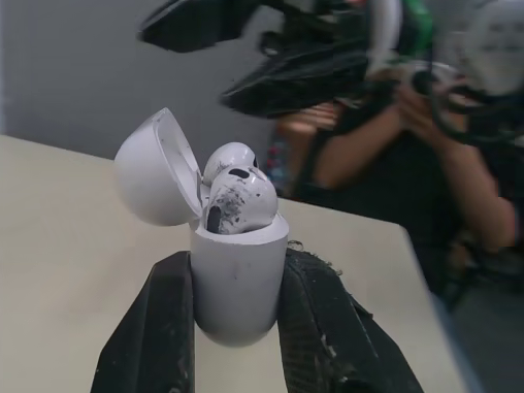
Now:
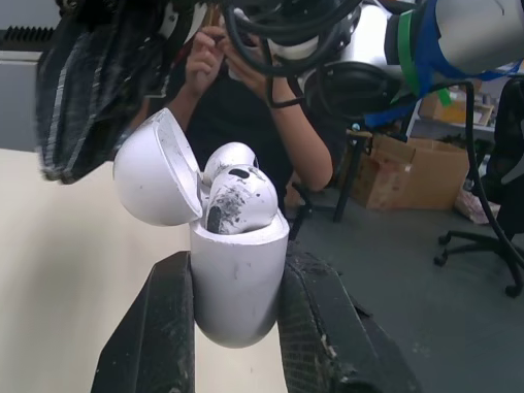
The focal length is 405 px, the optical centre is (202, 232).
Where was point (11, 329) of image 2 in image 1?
hidden
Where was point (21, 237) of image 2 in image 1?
hidden
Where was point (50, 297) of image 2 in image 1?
hidden
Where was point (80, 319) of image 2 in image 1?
hidden
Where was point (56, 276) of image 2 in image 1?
hidden
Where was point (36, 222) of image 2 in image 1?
hidden
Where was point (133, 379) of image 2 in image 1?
on the gripper
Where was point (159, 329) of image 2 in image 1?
on the gripper
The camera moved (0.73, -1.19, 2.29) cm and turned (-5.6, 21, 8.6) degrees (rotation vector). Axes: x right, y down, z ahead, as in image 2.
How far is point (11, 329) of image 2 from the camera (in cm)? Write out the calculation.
Same point in image 1: hidden, so can't triangulate
Estimated depth: about 24.8 cm
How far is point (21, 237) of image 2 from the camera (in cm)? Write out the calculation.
Same point in image 1: hidden, so can't triangulate
Estimated depth: about 34.7 cm
